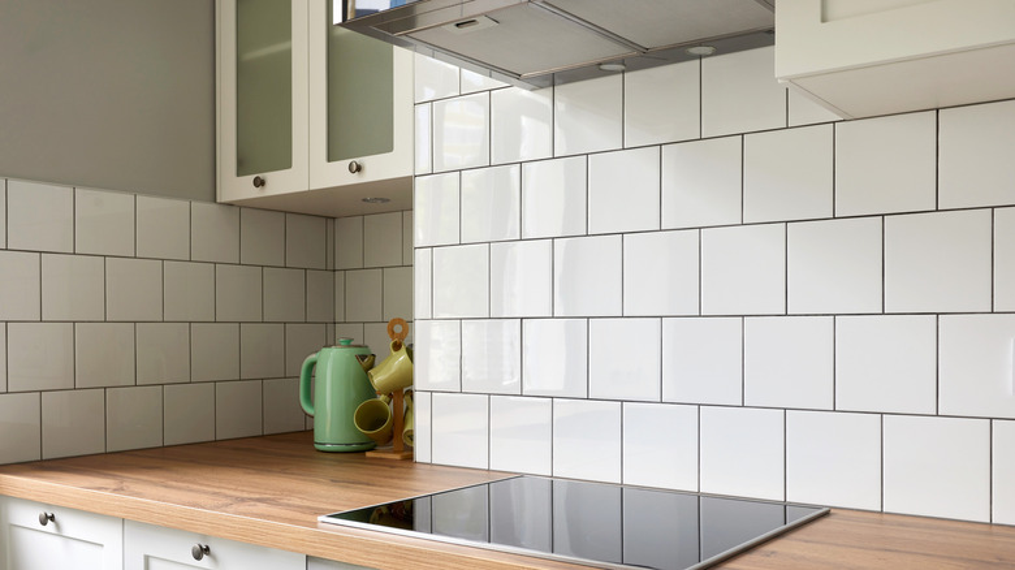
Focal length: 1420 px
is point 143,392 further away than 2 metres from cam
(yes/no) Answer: Yes
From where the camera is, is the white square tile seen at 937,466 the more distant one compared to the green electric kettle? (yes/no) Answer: No
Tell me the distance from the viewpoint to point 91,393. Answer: Looks like 2.87 metres.
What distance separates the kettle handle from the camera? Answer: Depth: 3.01 metres.
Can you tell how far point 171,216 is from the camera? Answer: 3.01 metres or so.
